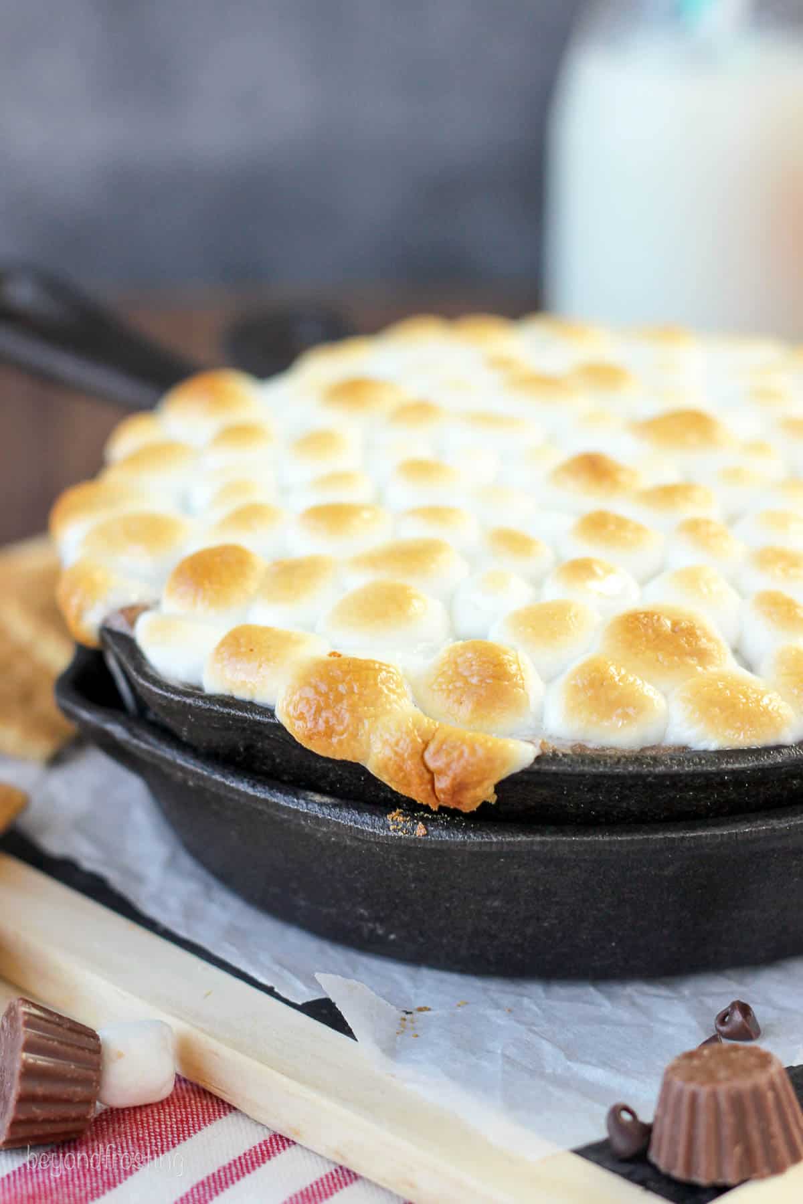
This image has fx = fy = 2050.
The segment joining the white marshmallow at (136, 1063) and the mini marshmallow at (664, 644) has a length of 122 millimeters.
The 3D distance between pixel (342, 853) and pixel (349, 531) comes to 71 millimeters.
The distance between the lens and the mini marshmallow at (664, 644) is 380 millimeters.
